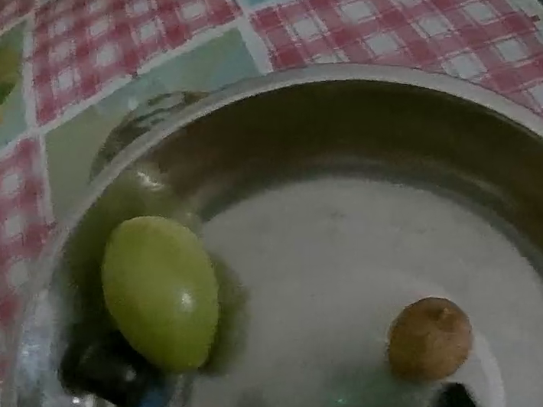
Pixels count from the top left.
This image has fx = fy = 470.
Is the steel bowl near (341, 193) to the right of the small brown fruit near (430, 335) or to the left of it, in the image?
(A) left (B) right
(A) left

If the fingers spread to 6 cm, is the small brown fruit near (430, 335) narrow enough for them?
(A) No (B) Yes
(B) Yes

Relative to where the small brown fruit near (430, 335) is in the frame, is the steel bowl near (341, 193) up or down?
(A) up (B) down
(A) up

